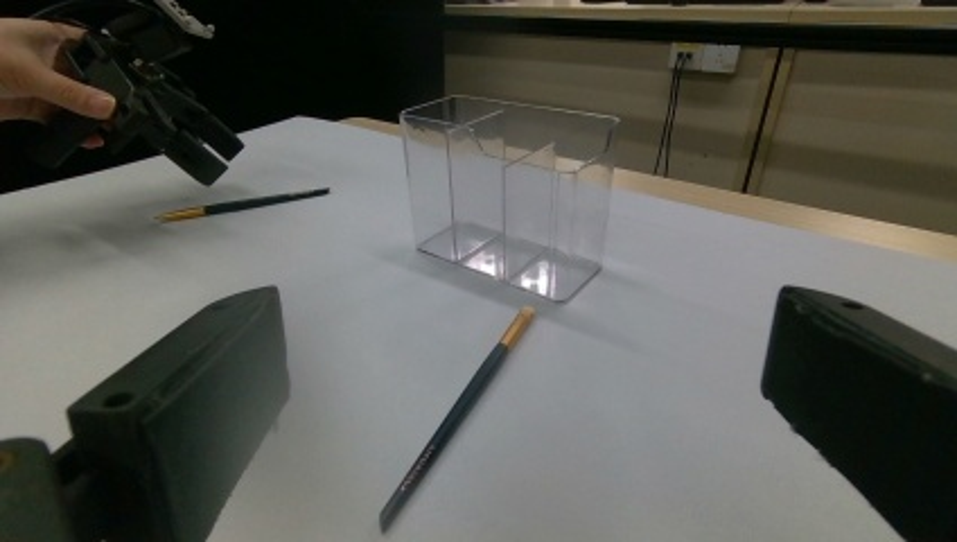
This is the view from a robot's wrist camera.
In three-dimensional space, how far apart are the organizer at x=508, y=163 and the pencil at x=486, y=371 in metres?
About 0.115 meters apart.
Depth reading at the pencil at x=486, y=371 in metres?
Looks like 0.246 meters.
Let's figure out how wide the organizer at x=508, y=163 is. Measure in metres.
roughly 0.133 meters
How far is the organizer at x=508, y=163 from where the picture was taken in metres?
Around 0.274 meters.
